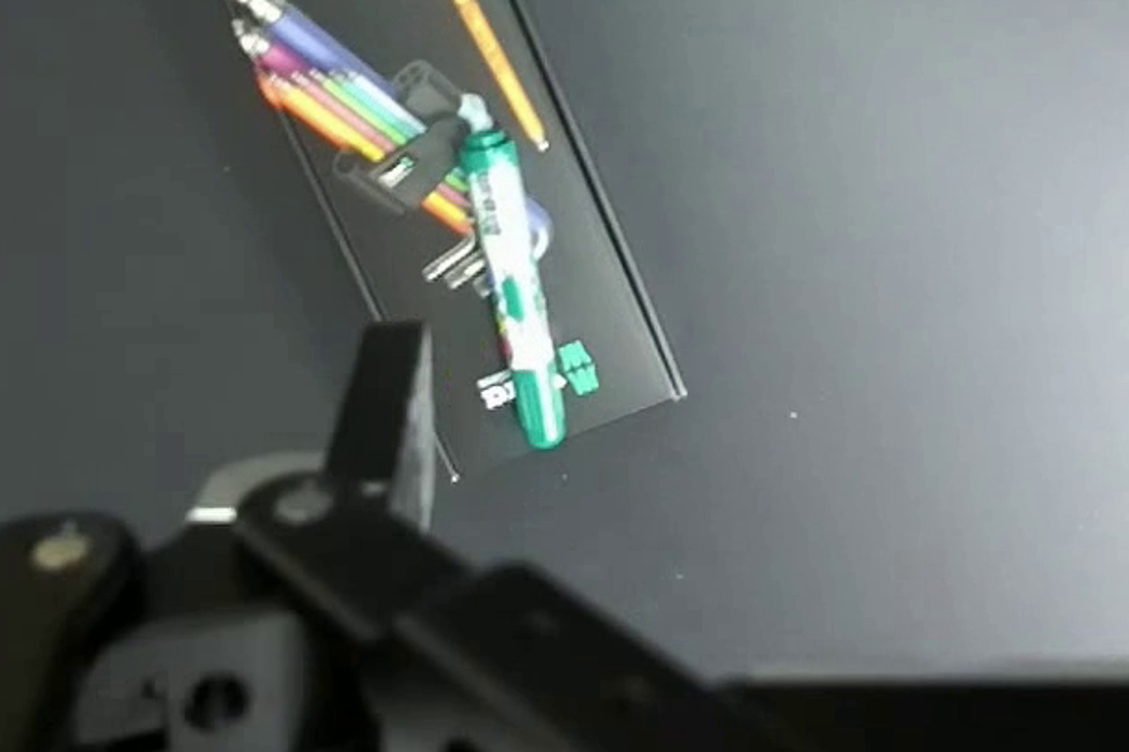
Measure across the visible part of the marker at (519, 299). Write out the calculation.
Real size ≈ 13.1 cm
Edge pixels: (474, 94), (552, 445)
Size in pixels = √((552 − 474)² + (445 − 94)²) = 360 px
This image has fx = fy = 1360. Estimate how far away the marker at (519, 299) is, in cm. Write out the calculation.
Distance from the camera = focal length × real size ÷ size in pixels = 1360 × 13.1 ÷ 360 = 49.5 cm
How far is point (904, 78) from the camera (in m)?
0.506
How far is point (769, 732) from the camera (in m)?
0.079
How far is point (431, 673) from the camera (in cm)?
9.0
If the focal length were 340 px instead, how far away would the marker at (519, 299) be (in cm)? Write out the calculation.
Distance from the camera = focal length × real size ÷ size in pixels = 340 × 13.1 ÷ 360 = 12.4 cm
